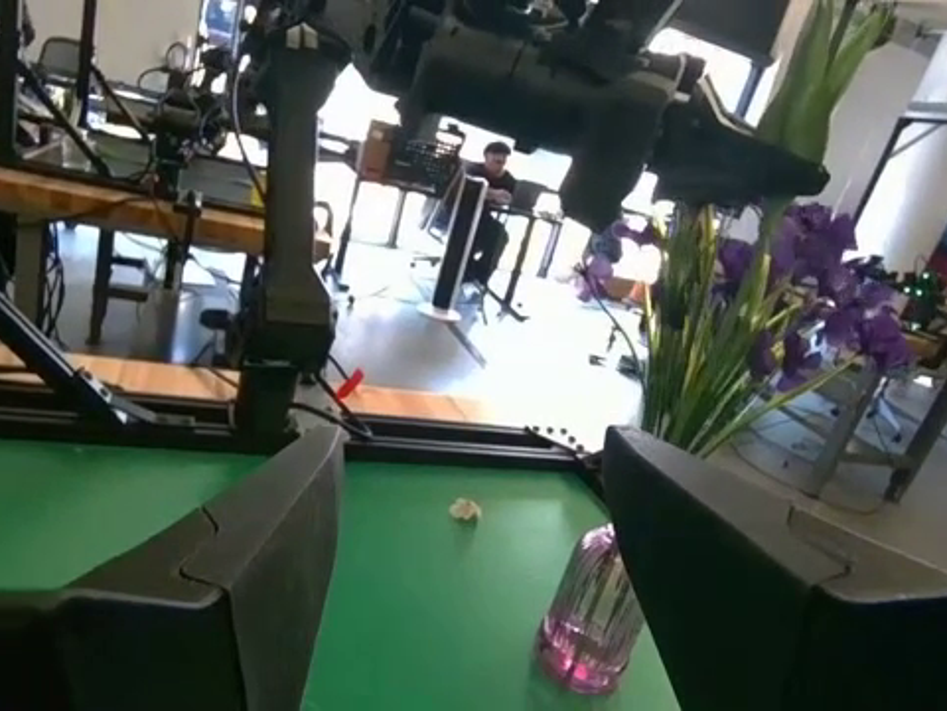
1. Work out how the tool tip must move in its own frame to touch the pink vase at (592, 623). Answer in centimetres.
Right 9.8 centimetres, down 26.7 centimetres and forward 24.2 centimetres
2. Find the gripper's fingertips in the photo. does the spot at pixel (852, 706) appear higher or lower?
Lower
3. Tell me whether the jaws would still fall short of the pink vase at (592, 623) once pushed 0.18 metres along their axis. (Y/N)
Y
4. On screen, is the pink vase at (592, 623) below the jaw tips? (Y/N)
Y
